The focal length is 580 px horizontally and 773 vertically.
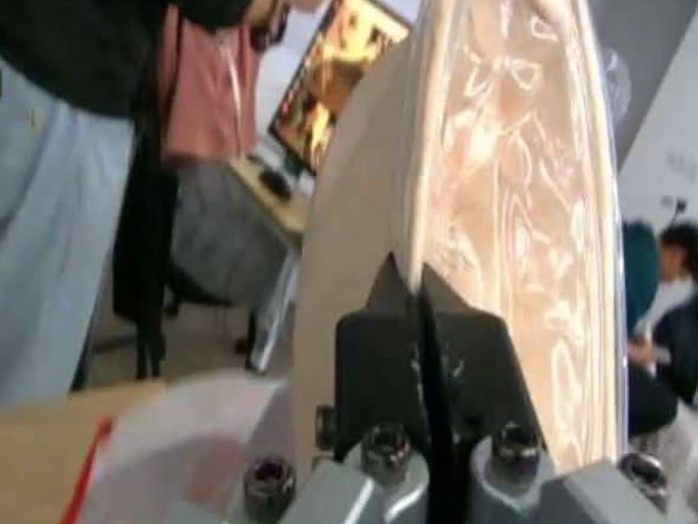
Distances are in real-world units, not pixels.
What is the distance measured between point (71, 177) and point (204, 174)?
0.872 meters

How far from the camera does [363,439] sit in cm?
9.7

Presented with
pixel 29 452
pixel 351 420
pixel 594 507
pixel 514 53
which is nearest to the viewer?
pixel 594 507

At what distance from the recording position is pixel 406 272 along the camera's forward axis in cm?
14.0

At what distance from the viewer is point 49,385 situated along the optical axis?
3.223 feet

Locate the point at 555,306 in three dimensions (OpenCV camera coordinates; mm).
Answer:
(75, 12, 212)

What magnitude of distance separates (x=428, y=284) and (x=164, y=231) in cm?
159.0

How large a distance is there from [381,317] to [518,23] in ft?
0.367

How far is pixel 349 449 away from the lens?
99 millimetres

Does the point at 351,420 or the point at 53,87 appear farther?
the point at 53,87

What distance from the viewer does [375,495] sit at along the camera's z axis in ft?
0.280

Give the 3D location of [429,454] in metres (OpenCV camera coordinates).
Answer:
(0.014, 0.025, 0.099)

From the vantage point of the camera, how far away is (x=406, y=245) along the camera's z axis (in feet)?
0.462

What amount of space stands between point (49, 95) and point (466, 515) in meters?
0.867

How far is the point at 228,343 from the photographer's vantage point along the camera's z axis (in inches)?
97.55

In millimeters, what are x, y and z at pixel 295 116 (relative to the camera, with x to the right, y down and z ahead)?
(-138, -280, 1541)

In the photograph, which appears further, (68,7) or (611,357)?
(68,7)

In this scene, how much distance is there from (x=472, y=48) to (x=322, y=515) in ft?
0.464

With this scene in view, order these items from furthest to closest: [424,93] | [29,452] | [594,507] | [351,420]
1. [29,452]
2. [424,93]
3. [351,420]
4. [594,507]

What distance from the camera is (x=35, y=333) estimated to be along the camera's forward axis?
0.933 metres

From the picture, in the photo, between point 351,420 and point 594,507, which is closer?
point 594,507

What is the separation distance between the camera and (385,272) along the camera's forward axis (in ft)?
0.472

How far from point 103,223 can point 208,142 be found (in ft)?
2.707
